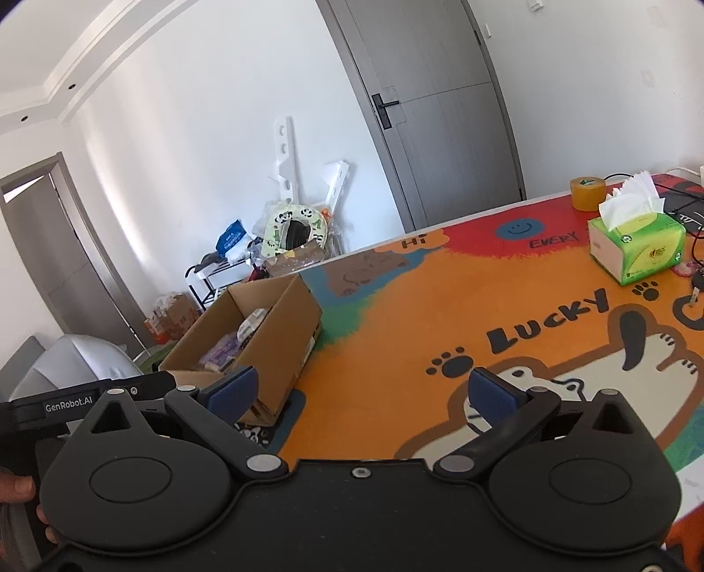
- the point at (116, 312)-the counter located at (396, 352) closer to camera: the counter located at (396, 352)
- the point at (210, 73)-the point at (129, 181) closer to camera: the point at (210, 73)
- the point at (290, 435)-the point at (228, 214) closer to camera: the point at (290, 435)
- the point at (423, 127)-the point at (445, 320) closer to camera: the point at (445, 320)
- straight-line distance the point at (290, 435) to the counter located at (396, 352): 16 cm
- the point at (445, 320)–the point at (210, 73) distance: 219 cm
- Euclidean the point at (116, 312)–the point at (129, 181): 116 cm
